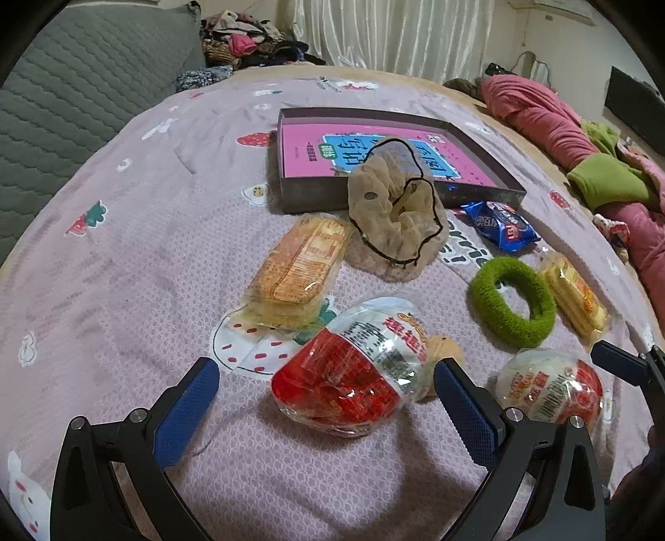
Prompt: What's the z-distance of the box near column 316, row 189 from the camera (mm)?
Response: 213mm

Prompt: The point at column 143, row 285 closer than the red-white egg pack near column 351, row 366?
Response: no

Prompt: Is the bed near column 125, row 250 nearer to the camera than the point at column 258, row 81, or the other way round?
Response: the bed near column 125, row 250

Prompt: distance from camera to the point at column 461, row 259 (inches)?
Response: 7.6in

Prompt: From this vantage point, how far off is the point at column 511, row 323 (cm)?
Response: 13.2cm

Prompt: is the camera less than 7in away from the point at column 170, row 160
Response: no

